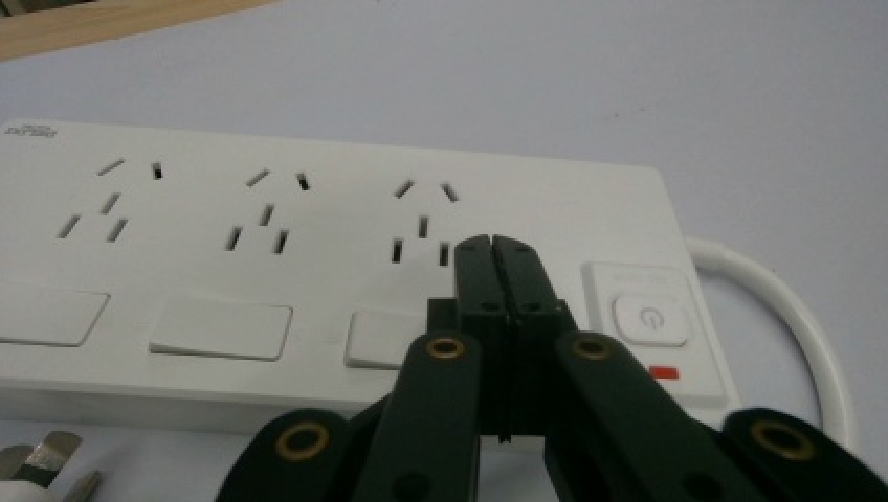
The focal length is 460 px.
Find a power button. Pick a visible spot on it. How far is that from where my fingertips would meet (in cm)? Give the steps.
Where the fingertips would meet: pixel (483, 281), depth ≈ 11.4 cm
Power button: pixel (652, 318), depth ≈ 11.1 cm
Forward = object depth − fingertip depth = 11.1 − 11.4 = -0.3 cm
Right of the fingertips ≈ 4.2 cm
Down from the fingertips ≈ 0.9 cm
Straight-line distance = √(forward² + right² + down²) = √((-0.3)² + 4.2² + 0.9²) = 4.3 cm
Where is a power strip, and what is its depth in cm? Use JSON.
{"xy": [227, 264], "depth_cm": 11.7}
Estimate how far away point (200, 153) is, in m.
0.141
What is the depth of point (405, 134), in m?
0.192
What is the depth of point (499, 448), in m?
0.100
